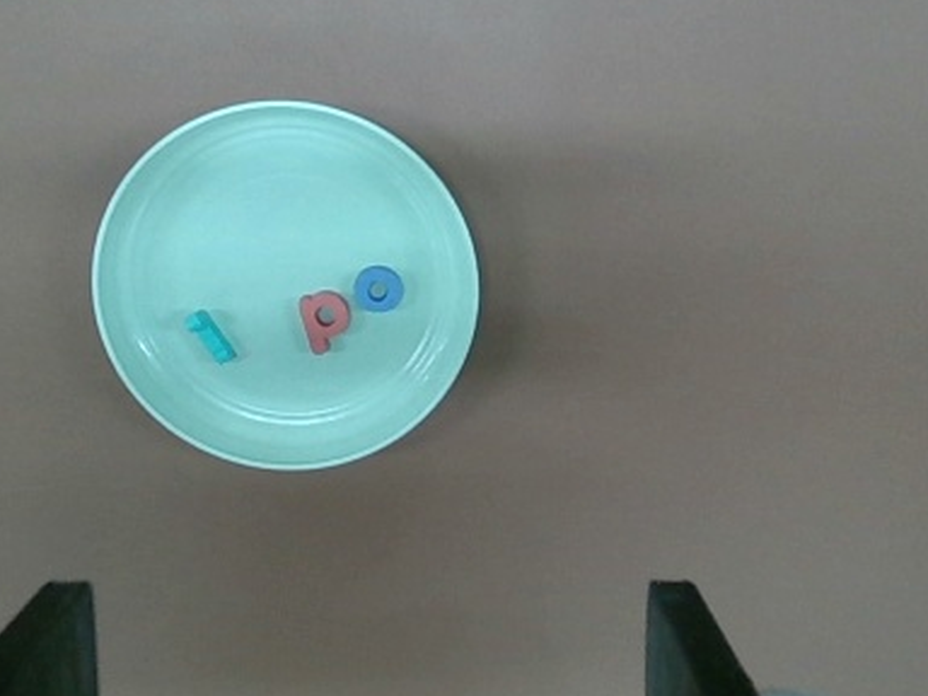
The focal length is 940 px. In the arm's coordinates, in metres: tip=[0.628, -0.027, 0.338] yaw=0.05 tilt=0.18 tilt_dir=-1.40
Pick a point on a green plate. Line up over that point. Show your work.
Green plate: pixel (262, 206)
Where the gripper would land: (398, 197)
Gap right in the image: about -0.072 m
Gap up in the image: about -0.003 m
Image right, in the arm's axes = (cos(yaw), sin(yaw)) = (cos(0.05), sin(0.05)) = (0.999, 0.050)
Image up, in the arm's axes = (-sin(yaw), cos(yaw)) = (-0.050, 0.999)
Move = gap right * image right + gap up * image up = -0.072 * (0.999, 0.050) + (-0.003) * (-0.050, 0.999) = (-0.072, -0.007) m
Goal = tip + move = (0.628, -0.027) + (-0.072, -0.007) = (0.556, -0.034) m
Length of the move = sqrt((-0.072)^2 + (-0.007)^2) = 0.072 m
Lined up already (within 0.02 m)? 0.072 >= 0.02, so no
